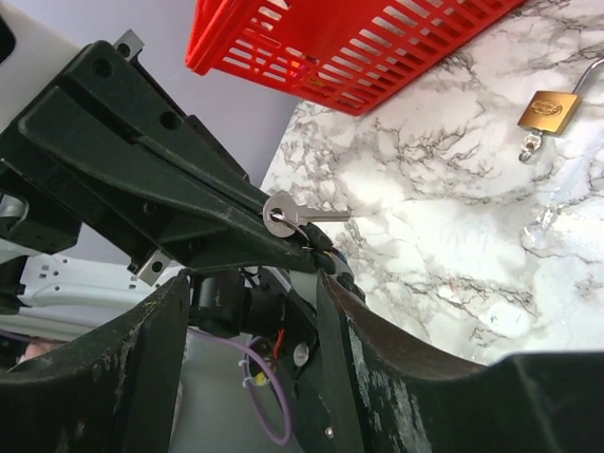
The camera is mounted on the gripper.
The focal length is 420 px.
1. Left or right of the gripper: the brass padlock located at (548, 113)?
Right
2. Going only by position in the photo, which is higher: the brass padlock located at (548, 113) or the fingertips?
The brass padlock located at (548, 113)
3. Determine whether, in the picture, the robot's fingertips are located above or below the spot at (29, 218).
Below
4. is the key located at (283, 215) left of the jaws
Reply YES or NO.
NO
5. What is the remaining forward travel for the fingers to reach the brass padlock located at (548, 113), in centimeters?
20.0 centimeters
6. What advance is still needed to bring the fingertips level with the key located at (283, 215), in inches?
0.9 inches
